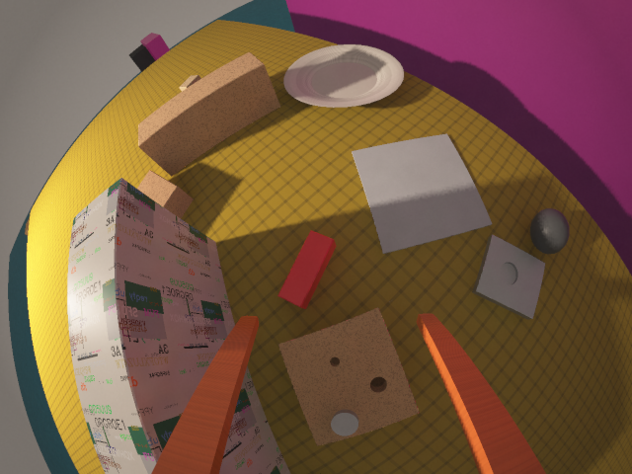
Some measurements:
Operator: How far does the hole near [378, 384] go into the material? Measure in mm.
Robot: Approximately 16 mm.
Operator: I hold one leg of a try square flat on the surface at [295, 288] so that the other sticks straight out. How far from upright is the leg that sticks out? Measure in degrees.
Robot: Approximately 0°.
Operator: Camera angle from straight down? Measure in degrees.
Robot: Approximately 22°.
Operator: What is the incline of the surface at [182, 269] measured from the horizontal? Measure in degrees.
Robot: Approximately 90°.
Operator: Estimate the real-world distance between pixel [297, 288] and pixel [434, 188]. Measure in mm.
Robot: Approximately 145 mm.
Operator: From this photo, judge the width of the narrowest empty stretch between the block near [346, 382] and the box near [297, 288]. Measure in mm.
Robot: Approximately 20 mm.
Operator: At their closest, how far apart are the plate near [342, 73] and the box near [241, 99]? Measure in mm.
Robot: Approximately 14 mm.
